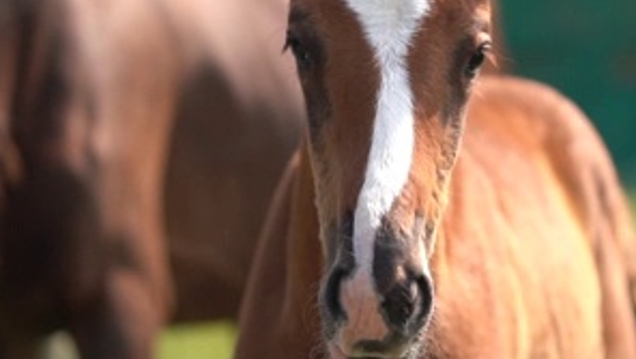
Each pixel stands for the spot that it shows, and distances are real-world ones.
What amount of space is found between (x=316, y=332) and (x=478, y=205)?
20.1 inches

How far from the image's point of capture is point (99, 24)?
18.7 ft

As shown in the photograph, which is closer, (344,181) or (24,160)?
(344,181)

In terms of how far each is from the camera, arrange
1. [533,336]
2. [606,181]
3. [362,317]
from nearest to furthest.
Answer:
1. [362,317]
2. [533,336]
3. [606,181]

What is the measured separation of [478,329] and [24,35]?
7.57 ft

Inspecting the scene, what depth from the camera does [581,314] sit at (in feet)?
14.3

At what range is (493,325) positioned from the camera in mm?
3673

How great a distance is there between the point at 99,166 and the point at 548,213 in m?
1.51

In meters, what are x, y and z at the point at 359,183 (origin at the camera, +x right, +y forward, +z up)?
(0.07, 3.13, -0.01)

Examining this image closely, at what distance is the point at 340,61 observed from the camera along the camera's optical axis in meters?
3.27

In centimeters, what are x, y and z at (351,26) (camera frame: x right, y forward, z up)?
(6, 327, 26)

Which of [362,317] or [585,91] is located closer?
[362,317]

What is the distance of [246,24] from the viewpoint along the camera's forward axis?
659cm

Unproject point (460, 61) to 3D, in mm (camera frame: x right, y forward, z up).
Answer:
(249, 3353, 206)

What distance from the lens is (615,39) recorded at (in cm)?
1946

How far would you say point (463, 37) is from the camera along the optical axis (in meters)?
3.34

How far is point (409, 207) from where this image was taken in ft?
10.2

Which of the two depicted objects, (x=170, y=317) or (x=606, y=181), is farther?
(x=170, y=317)

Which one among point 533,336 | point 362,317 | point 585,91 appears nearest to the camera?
point 362,317

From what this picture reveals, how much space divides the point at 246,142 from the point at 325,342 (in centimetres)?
298

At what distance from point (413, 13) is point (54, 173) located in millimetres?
2279

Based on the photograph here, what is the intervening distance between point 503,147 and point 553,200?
190 millimetres

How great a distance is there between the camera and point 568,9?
19728 millimetres
